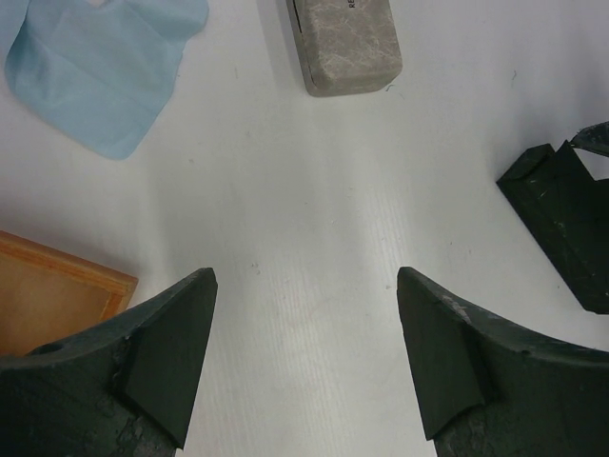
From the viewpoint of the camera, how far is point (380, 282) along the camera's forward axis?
284 millimetres

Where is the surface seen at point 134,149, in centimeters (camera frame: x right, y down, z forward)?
(-11.2, -5.0, 23.4)

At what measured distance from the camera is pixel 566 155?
0.982ft

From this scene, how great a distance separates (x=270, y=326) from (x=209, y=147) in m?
0.129

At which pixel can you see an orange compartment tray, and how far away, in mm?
(58, 295), 214 mm

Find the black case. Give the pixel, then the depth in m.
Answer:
(565, 214), 0.305 m

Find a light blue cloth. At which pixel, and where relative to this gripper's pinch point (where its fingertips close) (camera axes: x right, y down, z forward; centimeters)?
[105,67], offset (-12.2, -11.6, 7.3)

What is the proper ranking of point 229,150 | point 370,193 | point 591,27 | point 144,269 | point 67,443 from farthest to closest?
point 591,27 > point 370,193 > point 229,150 > point 144,269 > point 67,443

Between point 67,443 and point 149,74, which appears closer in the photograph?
point 67,443

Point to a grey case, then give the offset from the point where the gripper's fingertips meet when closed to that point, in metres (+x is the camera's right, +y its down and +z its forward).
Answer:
(347, 42), offset (0.028, -0.145, 0.101)

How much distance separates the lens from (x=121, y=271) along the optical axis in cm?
22.8

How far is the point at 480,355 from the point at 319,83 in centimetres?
22.1

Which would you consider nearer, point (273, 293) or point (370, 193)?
point (273, 293)

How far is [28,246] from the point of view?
18.5 cm

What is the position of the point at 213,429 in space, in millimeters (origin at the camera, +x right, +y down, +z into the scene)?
(-63, 131, 239)

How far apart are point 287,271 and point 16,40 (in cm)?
21.0

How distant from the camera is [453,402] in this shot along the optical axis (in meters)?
0.091

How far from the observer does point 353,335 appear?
0.275 metres

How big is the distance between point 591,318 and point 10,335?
1.528 ft

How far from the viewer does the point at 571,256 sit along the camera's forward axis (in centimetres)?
32.3

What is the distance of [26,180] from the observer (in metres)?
0.214
